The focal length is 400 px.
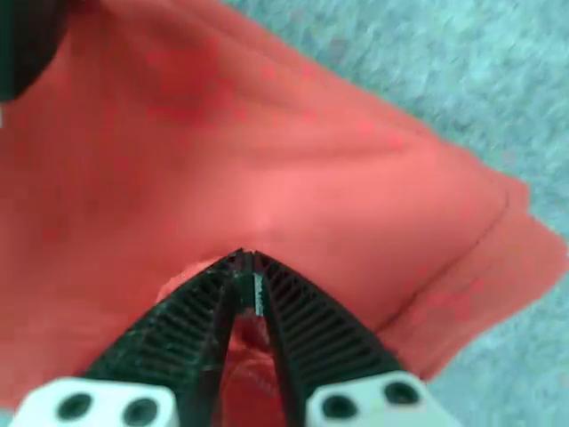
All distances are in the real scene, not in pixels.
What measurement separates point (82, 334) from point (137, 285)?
0.029 m

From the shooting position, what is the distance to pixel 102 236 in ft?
0.455

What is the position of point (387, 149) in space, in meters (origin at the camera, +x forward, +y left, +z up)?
(0.131, -0.035, 0.019)

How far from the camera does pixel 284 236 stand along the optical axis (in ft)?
0.450

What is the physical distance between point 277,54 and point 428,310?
102 mm

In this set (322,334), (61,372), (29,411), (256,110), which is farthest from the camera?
(61,372)

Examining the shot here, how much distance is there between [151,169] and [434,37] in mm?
98

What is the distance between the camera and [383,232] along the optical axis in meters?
0.137

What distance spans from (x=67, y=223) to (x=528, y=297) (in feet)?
0.537

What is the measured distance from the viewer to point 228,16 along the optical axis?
119 millimetres

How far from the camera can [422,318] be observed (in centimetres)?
14.6

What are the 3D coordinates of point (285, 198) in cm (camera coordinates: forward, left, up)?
(13.4, -0.2, 0.3)

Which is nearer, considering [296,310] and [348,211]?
[296,310]

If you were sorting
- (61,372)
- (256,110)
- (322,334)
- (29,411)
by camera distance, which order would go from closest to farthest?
(29,411)
(322,334)
(256,110)
(61,372)

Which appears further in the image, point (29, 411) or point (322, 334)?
point (322, 334)

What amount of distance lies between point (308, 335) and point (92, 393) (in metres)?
0.046

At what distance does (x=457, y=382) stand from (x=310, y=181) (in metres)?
0.112

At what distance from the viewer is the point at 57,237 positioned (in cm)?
13.8

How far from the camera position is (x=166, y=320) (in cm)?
9.8

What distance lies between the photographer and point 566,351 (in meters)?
0.168

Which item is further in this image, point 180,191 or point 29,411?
point 180,191

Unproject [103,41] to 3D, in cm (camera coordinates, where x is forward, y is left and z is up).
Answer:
(12.1, 5.2, 4.9)

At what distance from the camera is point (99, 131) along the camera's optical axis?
12.9cm
